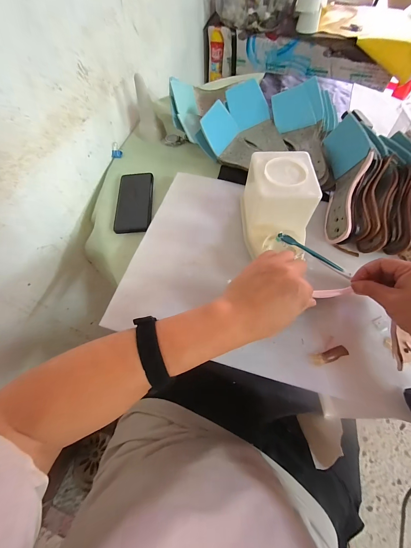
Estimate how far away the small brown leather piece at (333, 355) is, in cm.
33.8
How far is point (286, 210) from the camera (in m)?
0.355
